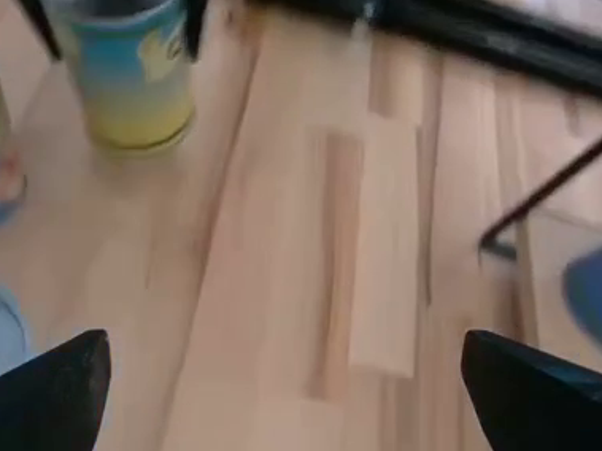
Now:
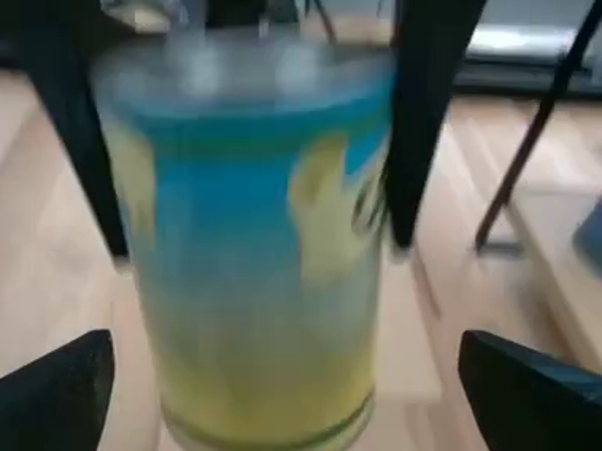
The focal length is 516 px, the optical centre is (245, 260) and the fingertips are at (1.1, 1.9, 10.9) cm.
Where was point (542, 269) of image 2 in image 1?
[526, 282]
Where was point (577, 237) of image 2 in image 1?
[565, 273]
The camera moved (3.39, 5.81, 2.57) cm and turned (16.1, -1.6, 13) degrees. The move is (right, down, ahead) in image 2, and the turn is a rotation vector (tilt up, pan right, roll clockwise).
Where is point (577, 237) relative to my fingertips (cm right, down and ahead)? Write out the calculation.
Match in image 1: (565, 273)
Lens distortion: small
Without the rotation = (565, 273) rotated by (-16.1, 1.6, -13) degrees = (606, 344)
Disparity in y = 344 - 237 = 107 px
Pixels from centre = 344 - 260 = 84 px
Depth = (focal length · move down - pixels from centre · move ahead) / disparity = (516 · 5.81 - 84 · 2.57) / 107 = (2997.96 - 215.88) / 107 = 2782.08 / 107 = 26.0 cm
Right of the camera ≈ 16.9 cm
Down from the camera ≈ -1.2 cm
From the fingertips = (right, down, depth) - fingertips = (16.9, -1.2, 26.0) - (1.1, 1.9, 10.9) = (15.8, -3.1, 15.1) cm
Between the fingers? no
